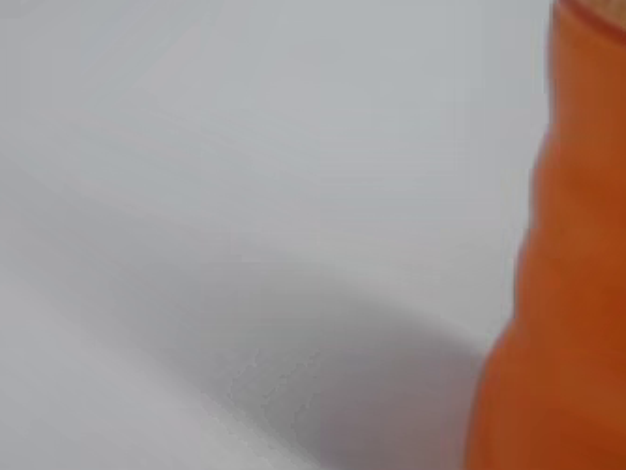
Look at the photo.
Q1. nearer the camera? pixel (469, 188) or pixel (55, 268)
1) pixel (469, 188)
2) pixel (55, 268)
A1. 2) pixel (55, 268)

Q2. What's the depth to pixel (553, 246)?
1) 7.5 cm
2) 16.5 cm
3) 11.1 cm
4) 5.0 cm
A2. 2) 16.5 cm

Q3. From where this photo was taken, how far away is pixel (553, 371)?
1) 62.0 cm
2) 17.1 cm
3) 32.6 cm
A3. 2) 17.1 cm

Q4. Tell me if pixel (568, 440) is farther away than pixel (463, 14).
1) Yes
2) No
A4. 2) No

